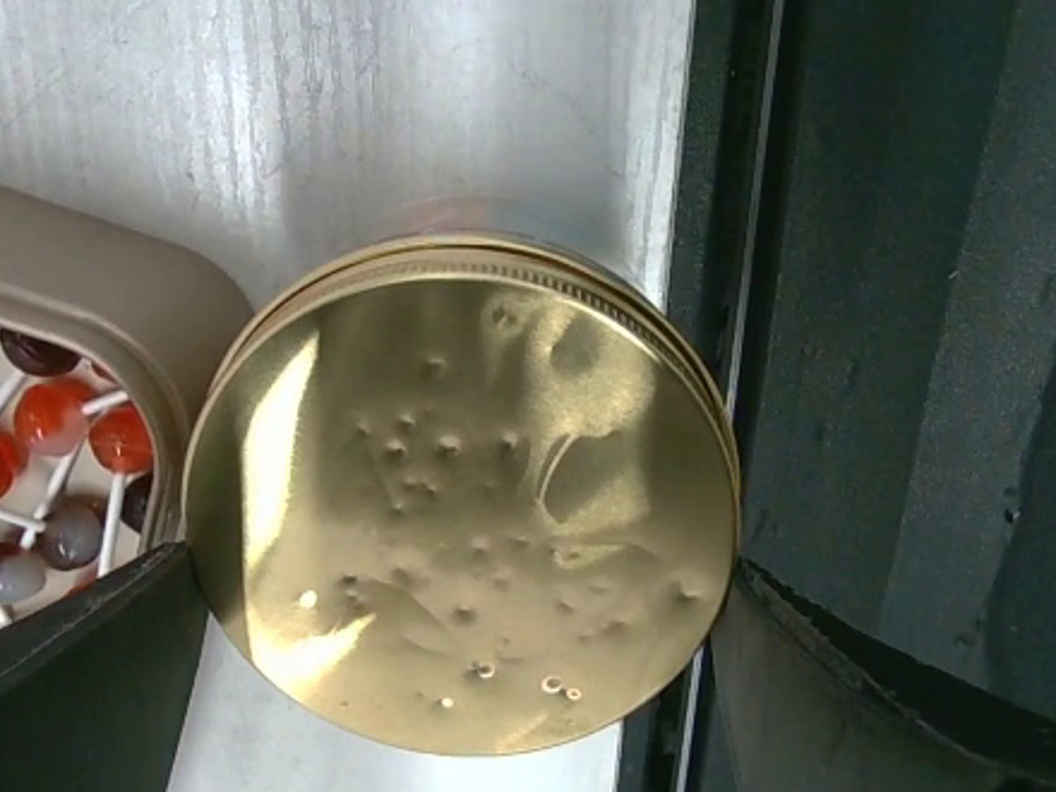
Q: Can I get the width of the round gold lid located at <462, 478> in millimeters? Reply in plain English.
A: Around 78mm, I'd say.
